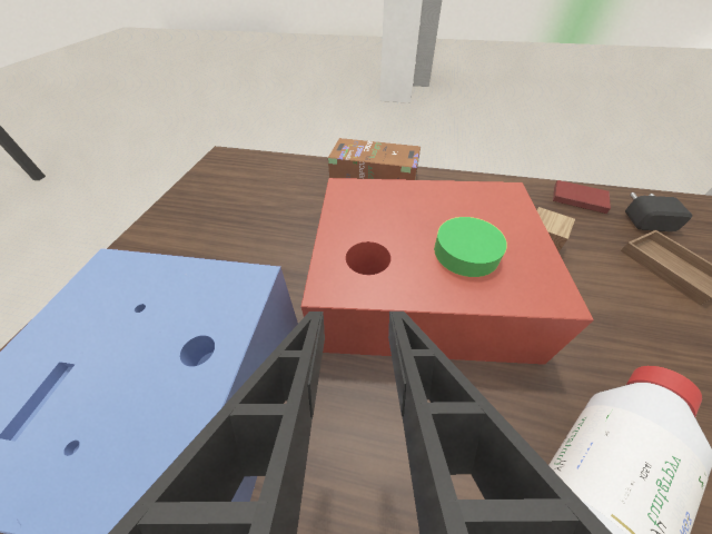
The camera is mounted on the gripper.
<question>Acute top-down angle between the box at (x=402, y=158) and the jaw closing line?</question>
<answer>Roughly 14 degrees</answer>
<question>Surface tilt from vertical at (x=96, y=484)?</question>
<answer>Roughly 90 degrees</answer>
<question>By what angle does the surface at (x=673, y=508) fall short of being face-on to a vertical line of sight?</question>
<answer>Roughly 23 degrees</answer>
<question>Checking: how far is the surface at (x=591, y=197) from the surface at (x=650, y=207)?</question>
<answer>Roughly 5 centimeters</answer>
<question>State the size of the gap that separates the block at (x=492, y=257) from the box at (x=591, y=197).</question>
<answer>Roughly 9 centimeters</answer>
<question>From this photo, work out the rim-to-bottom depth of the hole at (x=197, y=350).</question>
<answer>Roughly 2 centimeters</answer>
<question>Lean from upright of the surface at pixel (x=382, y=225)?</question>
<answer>Roughly 90 degrees</answer>
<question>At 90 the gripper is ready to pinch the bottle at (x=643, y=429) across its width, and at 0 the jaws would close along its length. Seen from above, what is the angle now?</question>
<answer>Roughly 41 degrees</answer>
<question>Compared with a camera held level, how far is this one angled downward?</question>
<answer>Roughly 49 degrees</answer>
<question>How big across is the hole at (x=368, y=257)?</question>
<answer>Roughly 3 centimeters</answer>
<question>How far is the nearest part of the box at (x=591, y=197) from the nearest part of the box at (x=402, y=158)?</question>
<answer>Roughly 15 centimeters</answer>
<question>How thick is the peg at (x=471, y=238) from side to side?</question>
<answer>Roughly 4 centimeters</answer>
